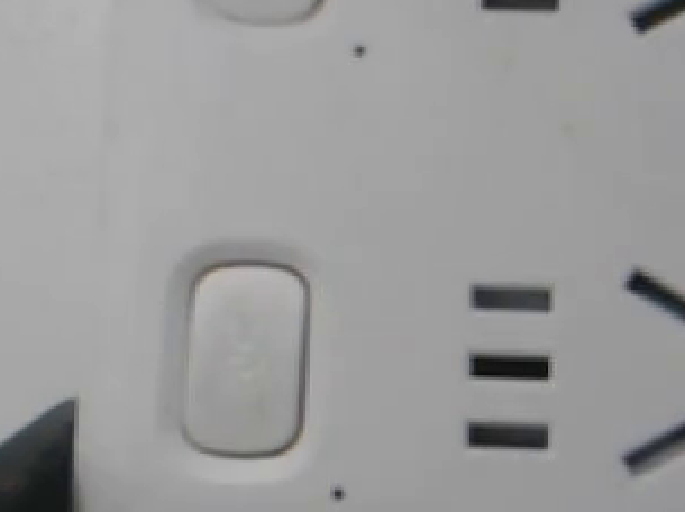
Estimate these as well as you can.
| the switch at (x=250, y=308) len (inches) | 0.7 |
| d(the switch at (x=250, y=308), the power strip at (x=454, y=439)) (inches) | 0.8 |
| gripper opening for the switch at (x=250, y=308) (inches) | 0.4 |
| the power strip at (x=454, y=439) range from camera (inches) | 3.8 |
